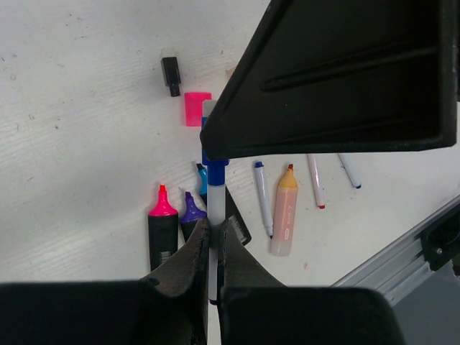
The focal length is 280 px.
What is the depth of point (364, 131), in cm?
7.2
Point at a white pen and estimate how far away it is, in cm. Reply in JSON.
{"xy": [216, 205], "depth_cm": 13.7}
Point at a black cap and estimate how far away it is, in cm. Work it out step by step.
Pixel: (170, 74)
Opposite edges: (168, 57), (175, 96)
Span in pixels = √((175 - 168)² + (96 - 57)²) = 40 px
Real span ≈ 3.4 cm
Distance = focal length × real span / span in pixels = 280 × 3.4 / 40 = 23.8 cm
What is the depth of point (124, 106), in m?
0.244
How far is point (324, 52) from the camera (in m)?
0.073
